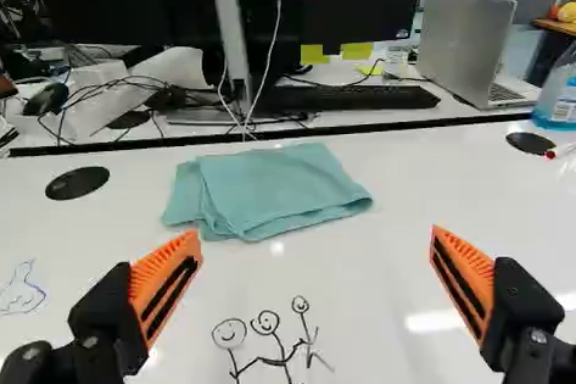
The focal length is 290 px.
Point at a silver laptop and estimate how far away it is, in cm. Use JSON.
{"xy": [467, 27], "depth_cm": 67.9}
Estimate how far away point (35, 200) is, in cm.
43.4
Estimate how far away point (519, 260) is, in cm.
34.8
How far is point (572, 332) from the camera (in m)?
0.277
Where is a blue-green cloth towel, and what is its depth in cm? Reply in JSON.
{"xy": [250, 196], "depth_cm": 41.5}
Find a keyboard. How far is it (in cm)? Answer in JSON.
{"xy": [283, 99], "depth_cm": 66.4}
